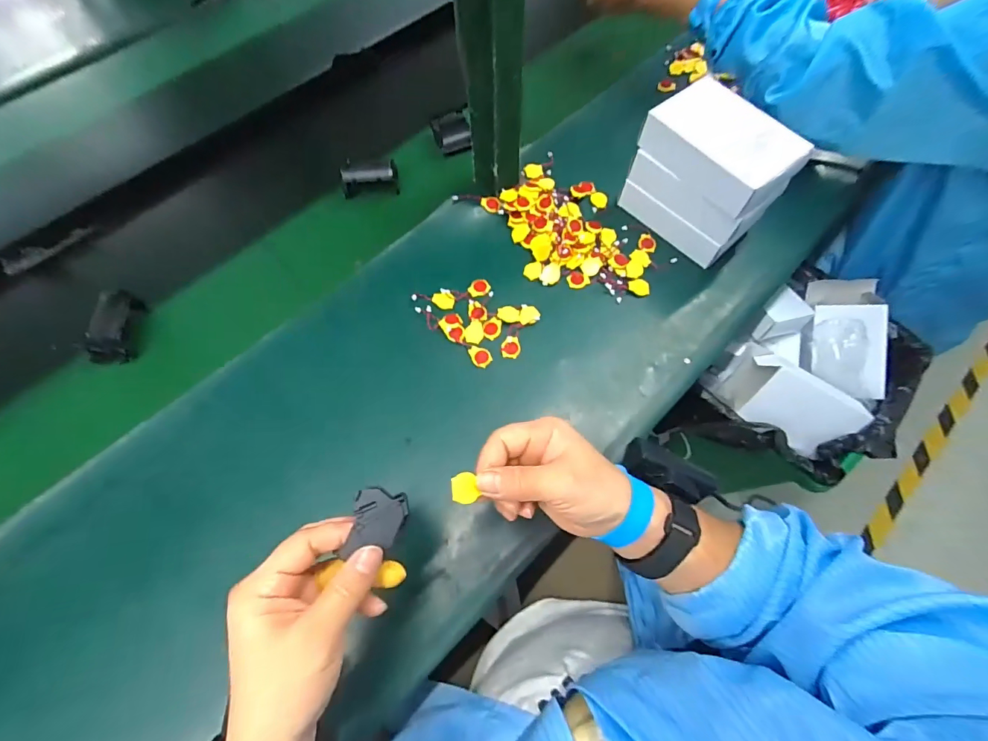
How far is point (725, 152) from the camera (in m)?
0.430
